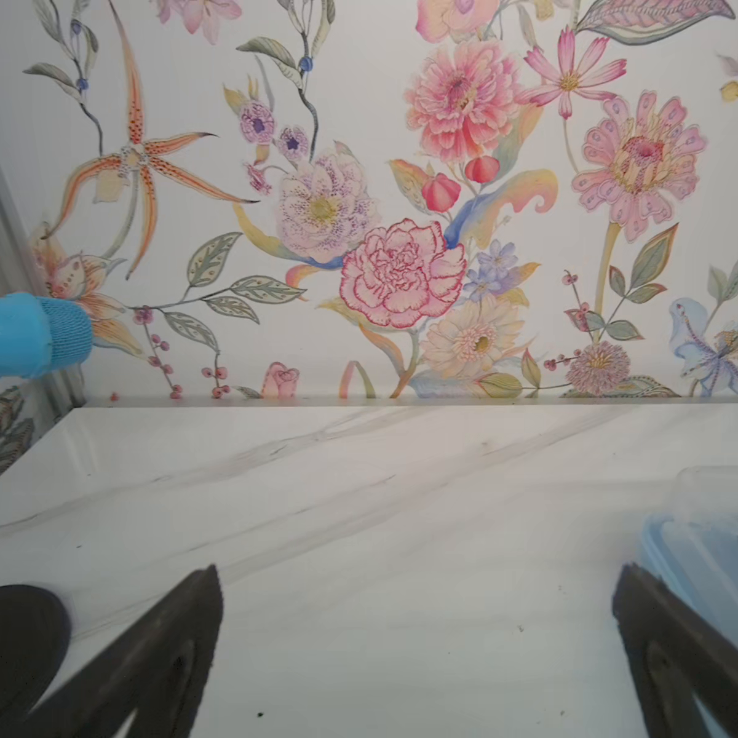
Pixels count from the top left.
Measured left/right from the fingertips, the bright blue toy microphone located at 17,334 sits 9.1 inches to the left.
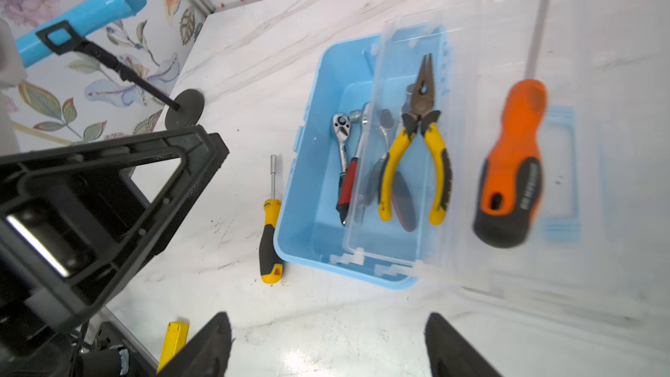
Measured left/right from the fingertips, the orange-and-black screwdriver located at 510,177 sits 4.2 inches to the right.
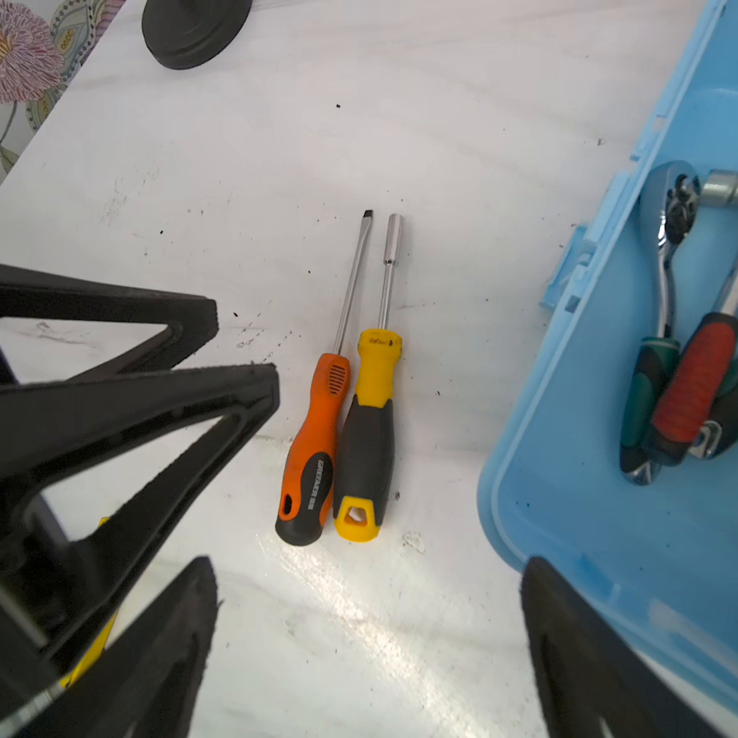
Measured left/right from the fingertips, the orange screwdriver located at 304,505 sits 1.2 inches to the left.
